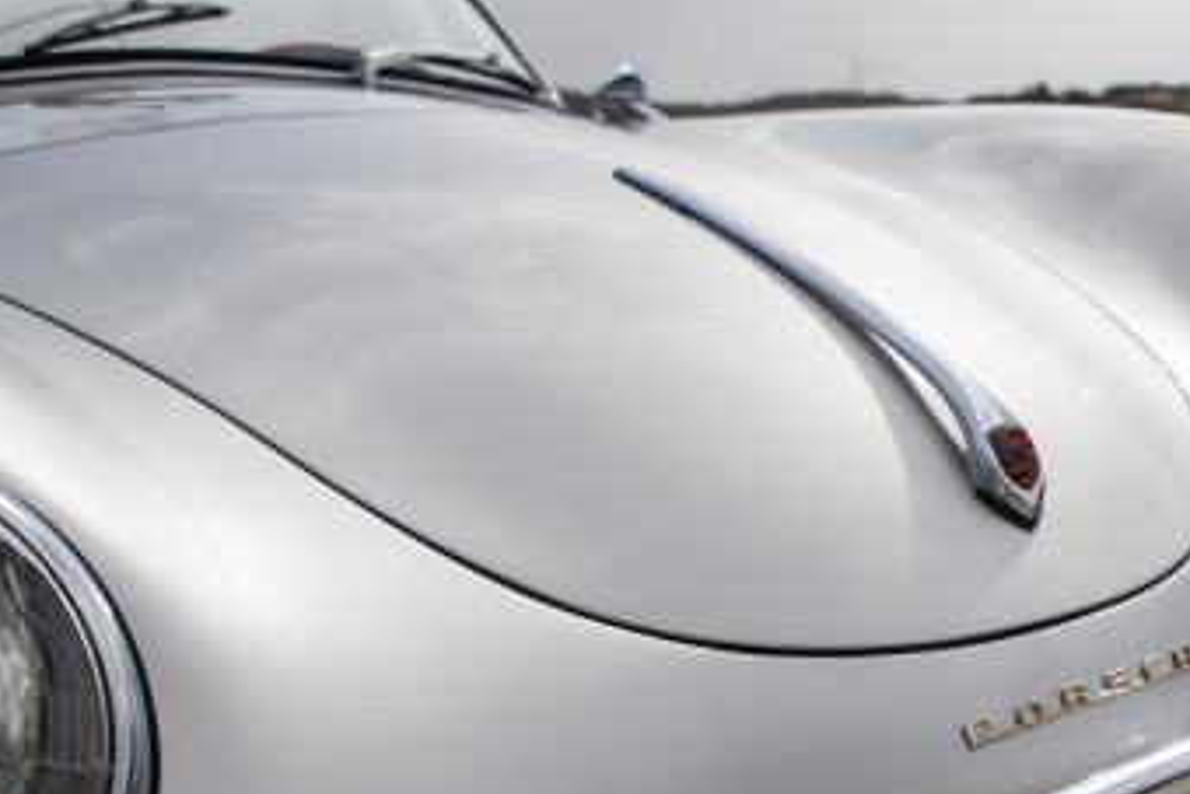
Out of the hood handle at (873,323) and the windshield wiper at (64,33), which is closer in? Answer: hood handle
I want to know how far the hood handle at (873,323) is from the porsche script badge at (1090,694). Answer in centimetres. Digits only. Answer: 31.4
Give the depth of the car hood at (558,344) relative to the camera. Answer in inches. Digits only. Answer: 53.1
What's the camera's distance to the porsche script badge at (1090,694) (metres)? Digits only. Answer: 1.275
